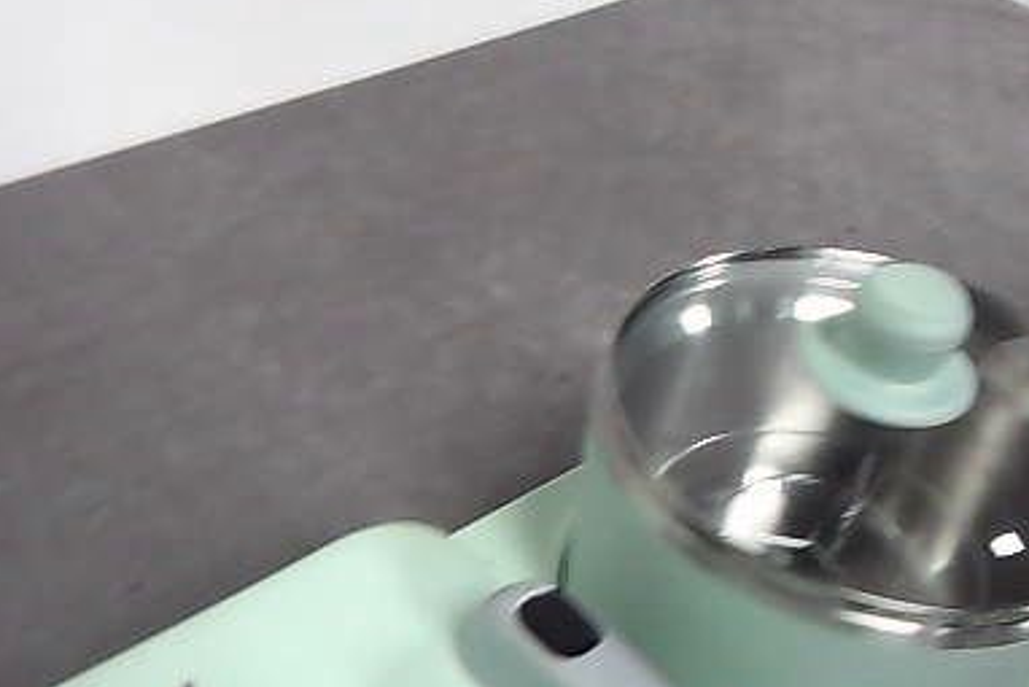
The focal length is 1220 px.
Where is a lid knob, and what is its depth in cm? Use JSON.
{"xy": [887, 359], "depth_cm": 33.6}
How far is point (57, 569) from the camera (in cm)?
47.6
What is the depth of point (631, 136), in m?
0.76
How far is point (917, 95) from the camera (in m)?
0.82
